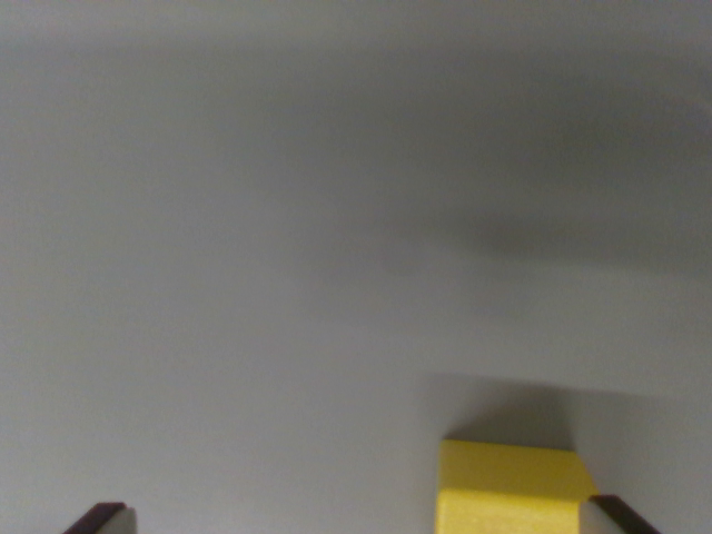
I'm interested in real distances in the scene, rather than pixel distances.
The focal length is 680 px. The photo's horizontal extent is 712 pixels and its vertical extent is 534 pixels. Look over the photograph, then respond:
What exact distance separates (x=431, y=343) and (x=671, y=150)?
9.7cm

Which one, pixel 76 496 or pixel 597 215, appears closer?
pixel 597 215

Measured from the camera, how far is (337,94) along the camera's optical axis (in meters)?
0.224

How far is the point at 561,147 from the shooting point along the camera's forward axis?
218 millimetres

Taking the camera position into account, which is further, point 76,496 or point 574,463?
point 76,496

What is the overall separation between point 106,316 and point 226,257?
0.047 metres

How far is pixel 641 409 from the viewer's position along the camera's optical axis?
8.70 inches

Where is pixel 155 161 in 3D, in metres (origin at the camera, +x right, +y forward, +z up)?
(-0.070, 0.232, 0.038)

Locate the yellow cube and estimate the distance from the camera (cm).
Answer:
(510, 490), 18.6 cm

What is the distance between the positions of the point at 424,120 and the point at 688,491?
147 millimetres

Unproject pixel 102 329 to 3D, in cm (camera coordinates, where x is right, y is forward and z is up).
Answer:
(-9.0, 23.8, -1.9)

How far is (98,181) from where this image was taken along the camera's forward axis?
0.235 m

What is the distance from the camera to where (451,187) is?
0.223 metres

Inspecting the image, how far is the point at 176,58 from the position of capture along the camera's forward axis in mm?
229

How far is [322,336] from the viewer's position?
0.756 feet

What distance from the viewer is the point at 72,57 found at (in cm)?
23.3

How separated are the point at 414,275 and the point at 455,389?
4.1 centimetres
